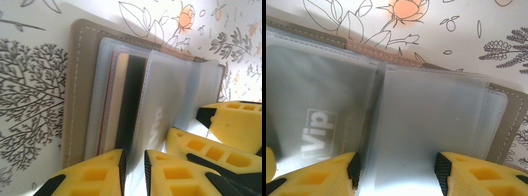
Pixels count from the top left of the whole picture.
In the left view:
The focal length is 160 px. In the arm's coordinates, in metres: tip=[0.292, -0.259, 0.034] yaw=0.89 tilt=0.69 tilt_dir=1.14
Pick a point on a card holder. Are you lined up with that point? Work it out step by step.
Card holder: pixel (82, 94)
Going straight down, the gripper lands at: (129, 152)
Error right in the picture: about -0.023 m
Error up in the picture: about 0.039 m
Picture right, in the arm's axes = (cos(yaw), sin(yaw)) = (cos(0.89), sin(0.89)) = (0.629, 0.777)
Picture up, in the arm's axes = (-sin(yaw), cos(yaw)) = (-0.777, 0.629)
Move = error right * picture right + error up * picture up = -0.023 * (0.629, 0.777) + 0.039 * (-0.777, 0.629) = (-0.045, 0.007) m
Goal = tip + move = (0.292, -0.259) + (-0.045, 0.007) = (0.247, -0.252) m
Distance to move = sqrt((-0.045)^2 + 0.007^2) = 0.046 m
Lined up (within 0.02 m)? 0.046 >= 0.02, so no
